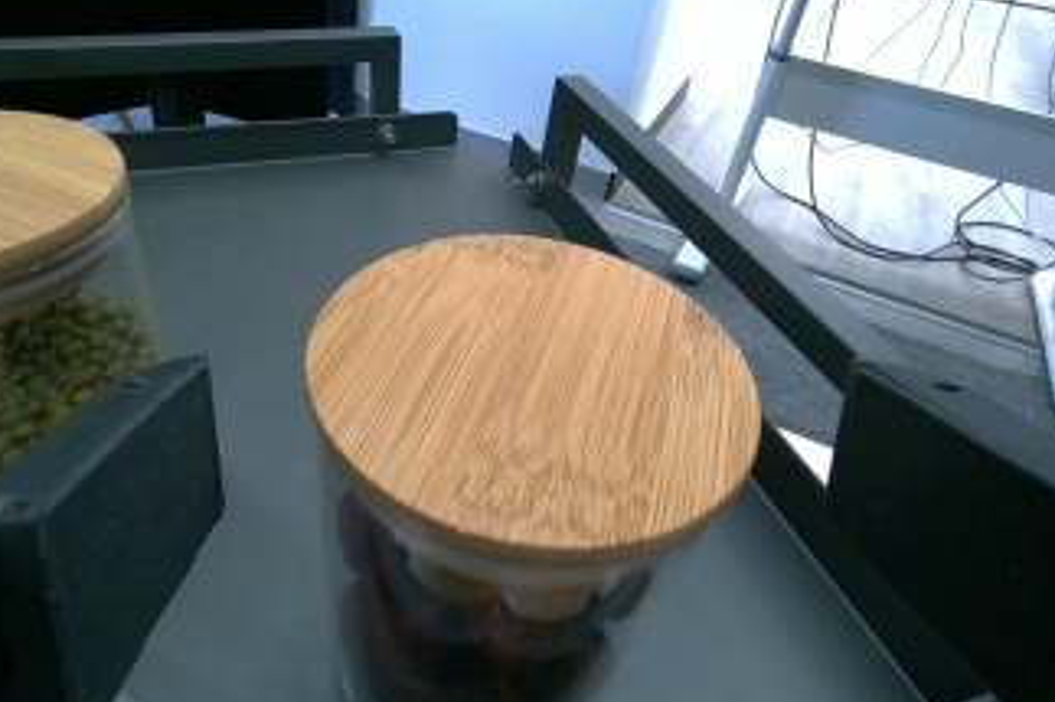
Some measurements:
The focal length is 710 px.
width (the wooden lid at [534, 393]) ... 6.3 cm
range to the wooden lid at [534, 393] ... 9.9 cm
